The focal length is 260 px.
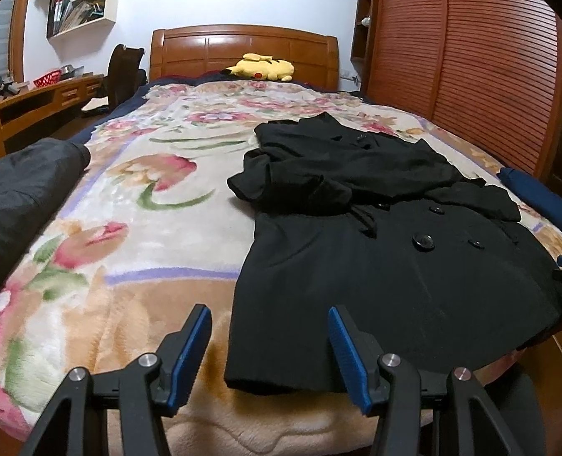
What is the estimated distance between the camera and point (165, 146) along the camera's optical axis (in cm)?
45.7

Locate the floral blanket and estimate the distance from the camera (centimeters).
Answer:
(141, 201), 28.4 centimeters

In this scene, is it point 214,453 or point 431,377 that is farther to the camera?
point 214,453

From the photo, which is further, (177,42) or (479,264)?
(177,42)

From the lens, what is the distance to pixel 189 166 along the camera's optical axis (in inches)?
14.83

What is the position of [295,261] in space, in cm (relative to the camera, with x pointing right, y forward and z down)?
(1.0, 16.8, 2.2)

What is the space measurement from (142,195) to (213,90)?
129.2 cm

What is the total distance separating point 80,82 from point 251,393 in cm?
197.2

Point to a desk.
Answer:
(4, 118)

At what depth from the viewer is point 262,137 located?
1.444ft

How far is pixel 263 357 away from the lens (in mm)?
106

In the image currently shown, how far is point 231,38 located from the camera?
4.974 feet

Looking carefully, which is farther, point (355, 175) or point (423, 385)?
point (355, 175)

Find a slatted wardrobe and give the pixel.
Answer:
[473, 64]

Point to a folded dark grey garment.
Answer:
[4,217]

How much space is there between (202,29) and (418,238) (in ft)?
6.809

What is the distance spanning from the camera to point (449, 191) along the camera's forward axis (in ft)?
1.174

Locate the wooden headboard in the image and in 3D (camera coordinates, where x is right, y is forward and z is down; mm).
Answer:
(243,48), at (-264, 1568, -1361)

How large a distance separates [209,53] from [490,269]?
202.6 centimetres

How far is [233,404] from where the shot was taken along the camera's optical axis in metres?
0.108

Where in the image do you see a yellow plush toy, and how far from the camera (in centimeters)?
[261,68], 149.5 centimeters

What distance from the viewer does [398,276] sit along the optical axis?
166 mm

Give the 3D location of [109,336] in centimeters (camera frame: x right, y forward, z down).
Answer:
(-10.4, 12.0, 6.5)
